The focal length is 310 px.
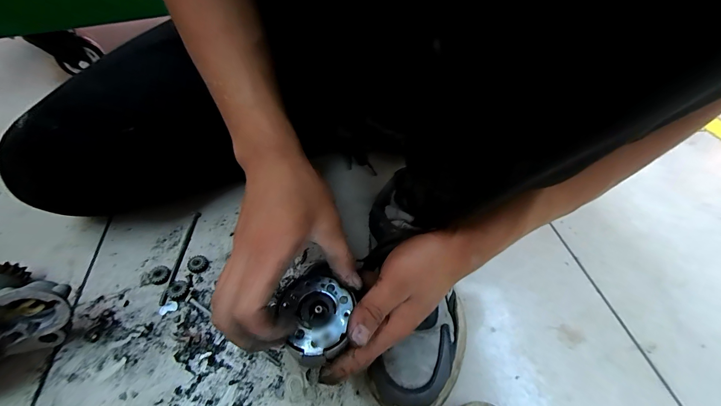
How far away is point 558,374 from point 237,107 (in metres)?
0.410

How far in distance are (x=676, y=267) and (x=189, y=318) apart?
643 millimetres

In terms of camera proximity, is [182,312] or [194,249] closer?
[182,312]

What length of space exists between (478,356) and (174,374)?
1.007 feet

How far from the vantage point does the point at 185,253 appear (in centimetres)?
37.6

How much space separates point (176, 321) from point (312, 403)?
0.541ft

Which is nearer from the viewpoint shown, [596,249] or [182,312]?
[182,312]

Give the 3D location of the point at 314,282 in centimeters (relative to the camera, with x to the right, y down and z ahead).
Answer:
(-3.7, 6.5, 25.1)

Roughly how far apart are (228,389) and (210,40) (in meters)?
0.308

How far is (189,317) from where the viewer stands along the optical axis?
0.328 m

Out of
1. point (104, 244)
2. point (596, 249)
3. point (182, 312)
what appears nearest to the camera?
point (182, 312)

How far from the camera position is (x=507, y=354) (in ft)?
1.109

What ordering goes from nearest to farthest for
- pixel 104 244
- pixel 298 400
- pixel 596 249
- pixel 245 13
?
pixel 245 13, pixel 298 400, pixel 104 244, pixel 596 249

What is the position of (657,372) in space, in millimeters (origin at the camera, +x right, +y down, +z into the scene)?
(327, 186, 339)

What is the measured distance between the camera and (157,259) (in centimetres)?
37.0

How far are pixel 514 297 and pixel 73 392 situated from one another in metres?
0.462

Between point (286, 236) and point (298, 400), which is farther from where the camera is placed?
point (298, 400)

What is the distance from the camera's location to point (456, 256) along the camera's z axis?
0.797 ft

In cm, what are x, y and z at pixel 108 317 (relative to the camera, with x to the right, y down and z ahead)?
(-26.1, 11.9, 31.9)

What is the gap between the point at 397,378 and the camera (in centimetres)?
27.1

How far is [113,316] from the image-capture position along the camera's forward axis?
12.60 inches

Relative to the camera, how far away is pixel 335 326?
22.8cm

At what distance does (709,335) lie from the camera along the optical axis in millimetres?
375
